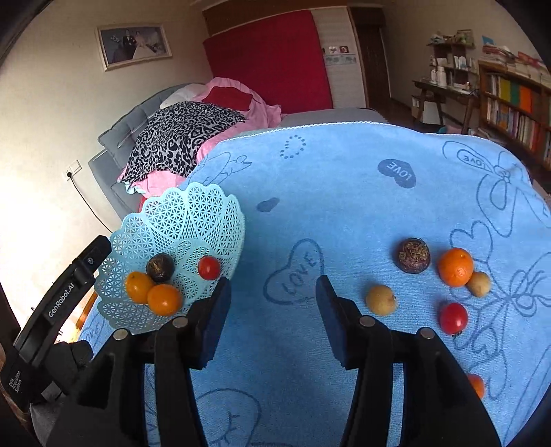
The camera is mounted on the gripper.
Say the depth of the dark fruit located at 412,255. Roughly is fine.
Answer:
0.17 m
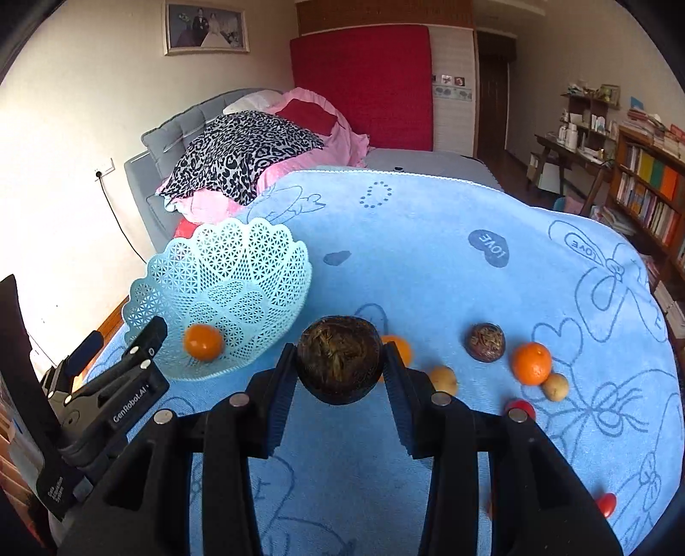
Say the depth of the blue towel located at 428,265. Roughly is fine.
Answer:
0.31 m
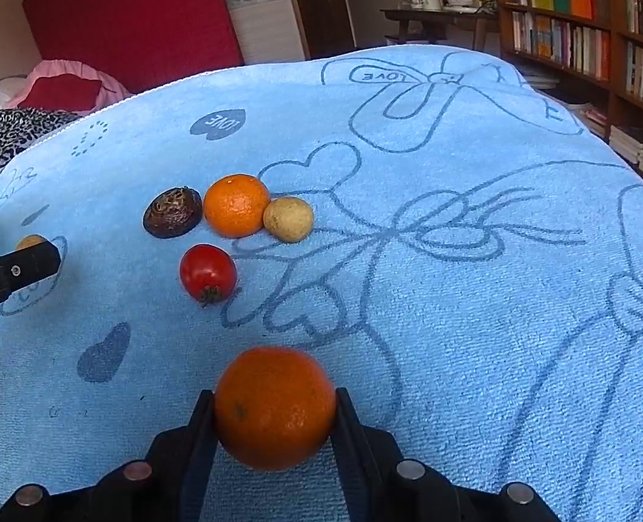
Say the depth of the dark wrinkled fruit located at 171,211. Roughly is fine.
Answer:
0.22 m
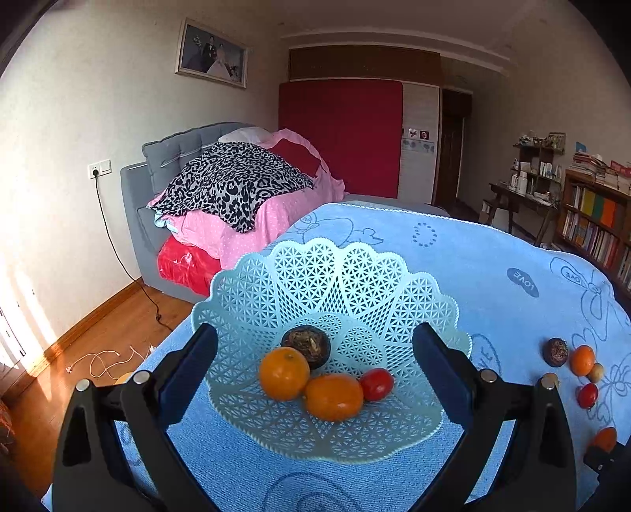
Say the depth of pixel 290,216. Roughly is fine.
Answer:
1.11 m
